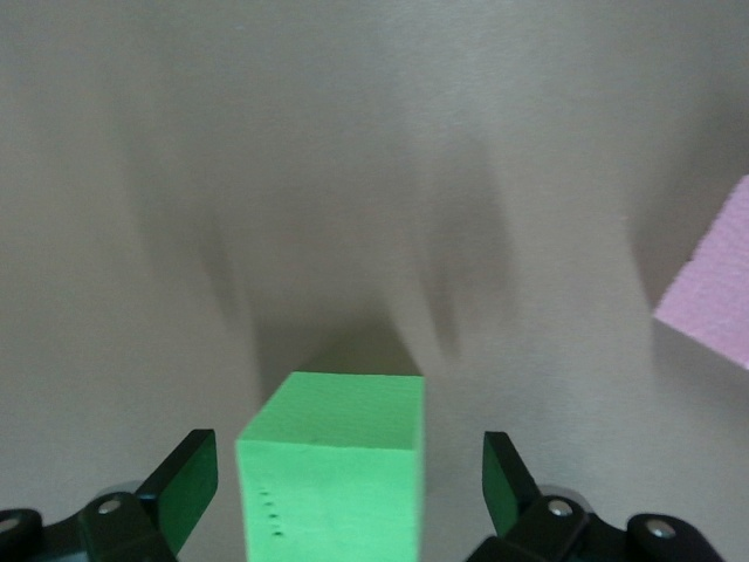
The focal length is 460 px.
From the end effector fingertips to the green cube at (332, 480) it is 1.7 cm.
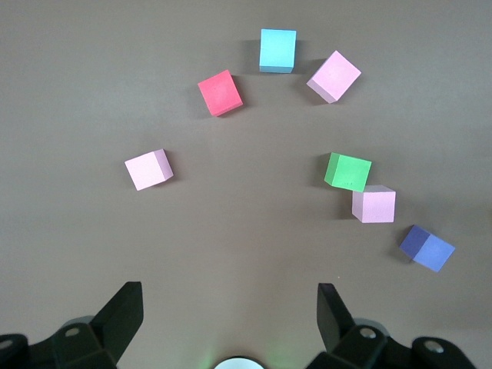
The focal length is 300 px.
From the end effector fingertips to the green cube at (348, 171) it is 44.5 cm.
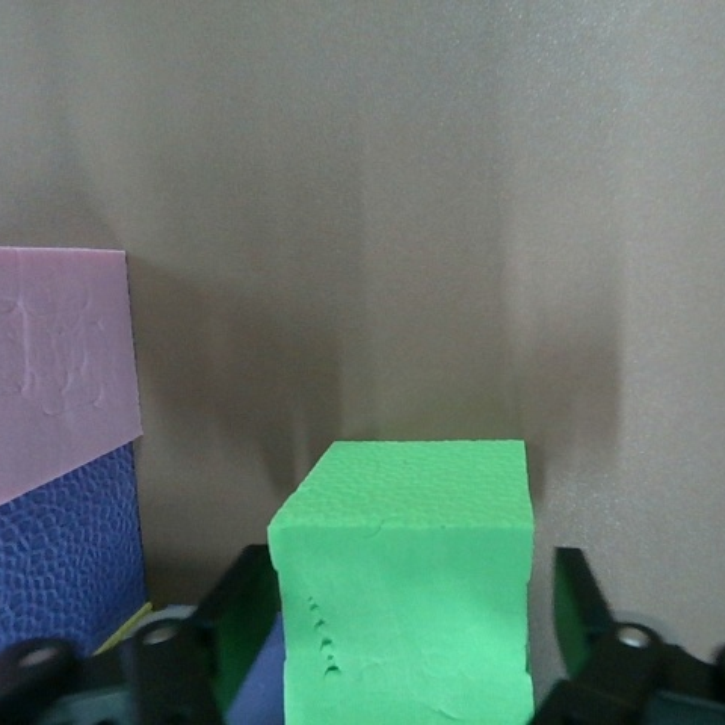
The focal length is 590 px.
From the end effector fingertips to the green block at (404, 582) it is 4.4 cm.
